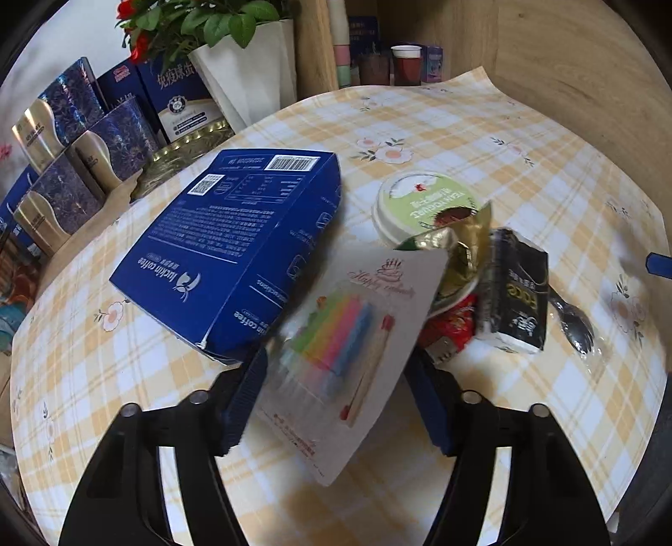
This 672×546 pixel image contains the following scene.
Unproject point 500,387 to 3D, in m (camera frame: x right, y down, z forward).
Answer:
(0.089, 0.058, 0.109)

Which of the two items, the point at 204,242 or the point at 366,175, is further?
the point at 366,175

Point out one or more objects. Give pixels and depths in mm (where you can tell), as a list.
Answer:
- white candle card [349, 349]
- black tissue pack [517, 294]: 112 mm
- green-lidded tub [424, 202]: 164 mm
- wrapped black spoon [576, 324]
- blue coffee box [235, 235]: 131 mm
- checked tablecloth [483, 139]: 253 mm

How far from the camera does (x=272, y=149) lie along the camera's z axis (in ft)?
0.60

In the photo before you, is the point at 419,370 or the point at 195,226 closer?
the point at 419,370

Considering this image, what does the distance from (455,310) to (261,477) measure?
132 millimetres

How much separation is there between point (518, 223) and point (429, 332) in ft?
0.45

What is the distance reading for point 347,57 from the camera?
1.103 feet

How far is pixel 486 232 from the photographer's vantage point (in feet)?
0.37

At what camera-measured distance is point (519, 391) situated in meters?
0.10

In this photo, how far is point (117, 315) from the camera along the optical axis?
16.3 centimetres

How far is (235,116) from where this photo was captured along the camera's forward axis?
1.108 ft

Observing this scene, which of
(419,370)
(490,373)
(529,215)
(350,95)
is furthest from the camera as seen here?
(350,95)

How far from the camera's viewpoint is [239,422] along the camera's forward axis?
0.07 meters

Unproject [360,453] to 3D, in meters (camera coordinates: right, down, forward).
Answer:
(0.013, 0.083, 0.102)

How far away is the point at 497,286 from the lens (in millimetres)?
112

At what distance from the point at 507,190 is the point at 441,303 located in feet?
0.54

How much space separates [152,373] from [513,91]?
882mm
